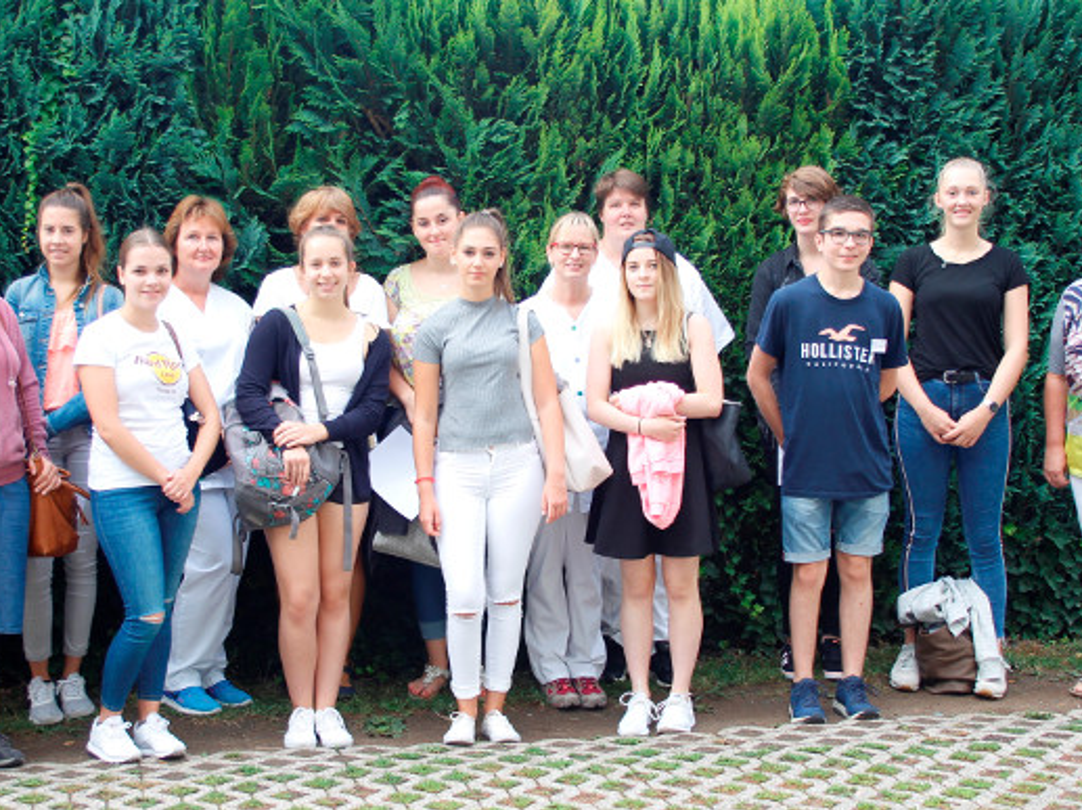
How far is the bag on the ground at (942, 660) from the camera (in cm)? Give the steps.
Opposite edges: (945, 625), (945, 694)
True size: about 29.0 cm
Size in pixels = 694 - 625 = 69 px
Focal length: about 1330 px
Distance from the camera = focal length * true size / size in pixels = 1330 * 29.0 / 69 = 559.0 cm
